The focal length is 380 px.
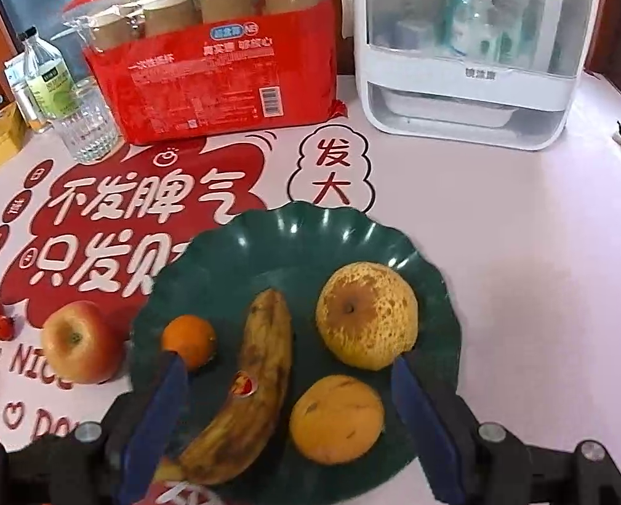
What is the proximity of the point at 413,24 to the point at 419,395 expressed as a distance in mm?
349

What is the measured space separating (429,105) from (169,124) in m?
0.309

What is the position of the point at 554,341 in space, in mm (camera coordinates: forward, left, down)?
(259, -204, 72)

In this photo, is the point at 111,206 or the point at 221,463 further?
the point at 111,206

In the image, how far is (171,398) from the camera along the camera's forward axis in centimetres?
9.8

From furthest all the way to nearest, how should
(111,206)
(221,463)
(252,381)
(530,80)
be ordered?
1. (111,206)
2. (530,80)
3. (252,381)
4. (221,463)

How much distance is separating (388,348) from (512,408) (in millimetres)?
118

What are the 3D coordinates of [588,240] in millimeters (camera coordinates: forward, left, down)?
(313, -291, -13)

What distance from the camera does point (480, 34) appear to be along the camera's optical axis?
0.300 meters

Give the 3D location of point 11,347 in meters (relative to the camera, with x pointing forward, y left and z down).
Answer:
(0.286, 0.304, 0.097)

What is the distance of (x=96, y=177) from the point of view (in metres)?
0.429

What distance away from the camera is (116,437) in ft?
0.229

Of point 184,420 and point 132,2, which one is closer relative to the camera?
point 184,420

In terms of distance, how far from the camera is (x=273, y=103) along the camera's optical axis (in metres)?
0.413

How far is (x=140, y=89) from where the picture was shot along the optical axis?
0.377m

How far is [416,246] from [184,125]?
308 mm

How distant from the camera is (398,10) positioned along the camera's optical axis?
0.991 feet

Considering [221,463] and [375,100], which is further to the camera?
[375,100]

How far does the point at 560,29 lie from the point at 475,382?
0.346m

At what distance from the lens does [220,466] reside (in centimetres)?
18.7

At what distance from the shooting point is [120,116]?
412mm

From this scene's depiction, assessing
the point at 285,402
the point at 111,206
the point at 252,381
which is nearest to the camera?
the point at 252,381

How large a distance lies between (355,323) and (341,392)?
44 millimetres
